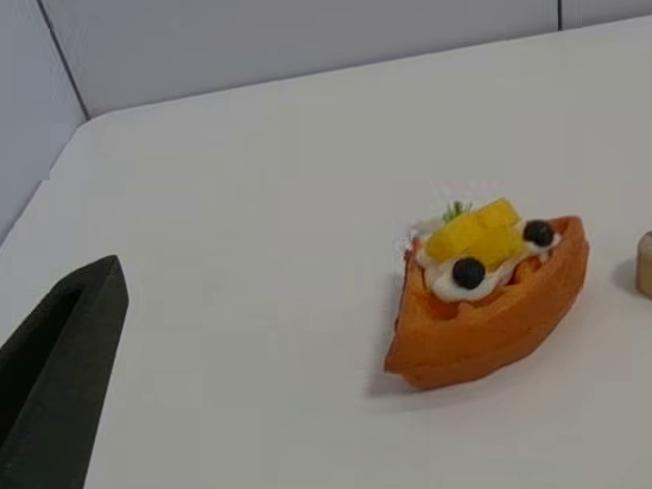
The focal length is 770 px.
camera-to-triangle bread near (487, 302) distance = 12.0 inches
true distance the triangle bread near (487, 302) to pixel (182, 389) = 5.7 inches
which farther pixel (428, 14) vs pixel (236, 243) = pixel (428, 14)
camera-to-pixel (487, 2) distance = 24.1 inches
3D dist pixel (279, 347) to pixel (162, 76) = 14.4 inches
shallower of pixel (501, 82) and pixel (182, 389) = pixel (182, 389)
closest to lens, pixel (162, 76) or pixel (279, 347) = pixel (279, 347)
